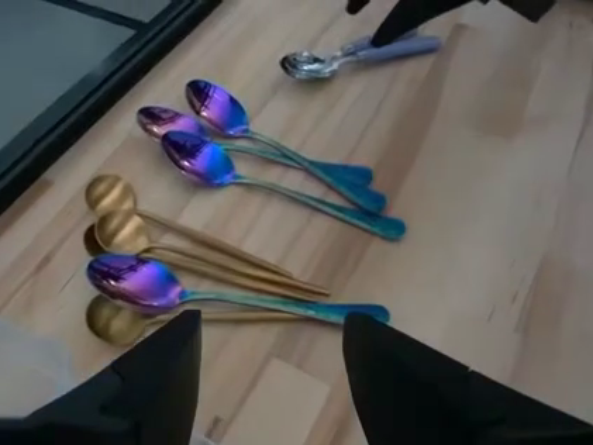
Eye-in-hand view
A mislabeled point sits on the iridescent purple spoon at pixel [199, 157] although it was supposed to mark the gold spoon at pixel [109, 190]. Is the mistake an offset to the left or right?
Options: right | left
right
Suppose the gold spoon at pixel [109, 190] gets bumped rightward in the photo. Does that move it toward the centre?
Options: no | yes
yes
